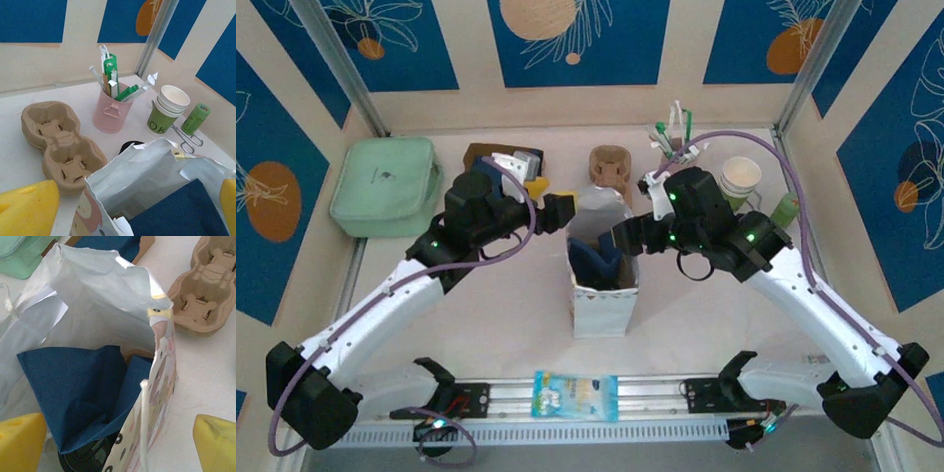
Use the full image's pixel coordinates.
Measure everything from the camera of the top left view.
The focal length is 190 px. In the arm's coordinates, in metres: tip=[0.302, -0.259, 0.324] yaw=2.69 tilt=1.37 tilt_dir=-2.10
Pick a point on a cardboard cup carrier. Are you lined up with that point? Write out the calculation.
Cardboard cup carrier: pixel (59, 142)
Spot straight below the gripper: (111, 230)
Error right in the picture ≈ -0.079 m
Error up in the picture ≈ 0.211 m
Picture right, in the arm's axes = (cos(yaw), sin(yaw)) = (cos(2.69), sin(2.69)) = (-0.900, 0.436)
Picture up, in the arm's axes = (-sin(yaw), cos(yaw)) = (-0.436, -0.900)
Move = error right × picture right + error up × picture up = -0.079 × (-0.900, 0.436) + 0.211 × (-0.436, -0.900) = (-0.021, -0.224) m
New position = tip + move = (0.302, -0.259) + (-0.021, -0.224) = (0.281, -0.483) m
Distance to move = √((-0.021)² + (-0.224)²) = 0.225 m
Lined up (within 0.02 m)? 0.225 ≥ 0.02, so no
